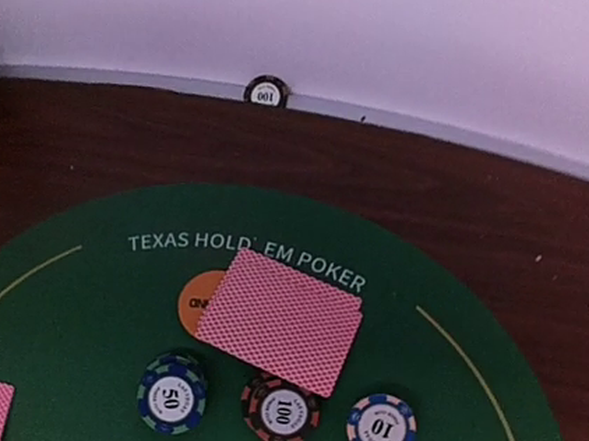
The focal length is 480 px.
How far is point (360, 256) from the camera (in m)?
0.33
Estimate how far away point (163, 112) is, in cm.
36.8
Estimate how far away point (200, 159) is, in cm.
35.0
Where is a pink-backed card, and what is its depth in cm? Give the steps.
Position in the image: (285, 321)
Edges: (215, 291), (348, 350)
Size in the image = √((348 - 215)² + (350 - 291)²) = 145 px
Actual size ≈ 9.1 cm
Depth = focal length × actual size / size in the image = 480 × 9.1 / 145 = 30.1 cm
